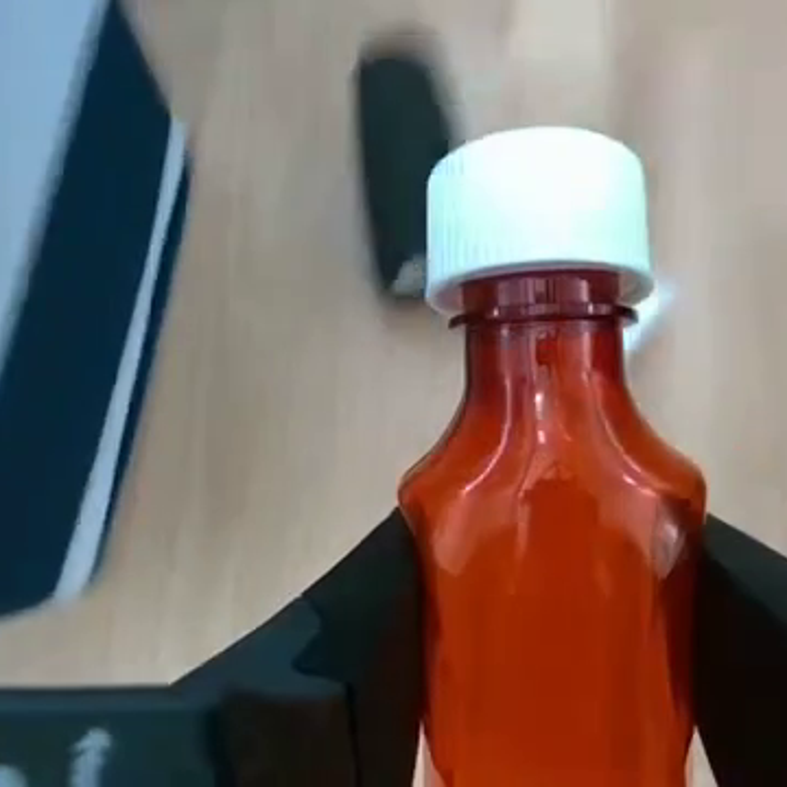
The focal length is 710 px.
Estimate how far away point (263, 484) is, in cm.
28.7
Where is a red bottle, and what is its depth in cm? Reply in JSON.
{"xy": [549, 547], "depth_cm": 8.0}
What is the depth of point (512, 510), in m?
0.082
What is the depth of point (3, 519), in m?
0.218
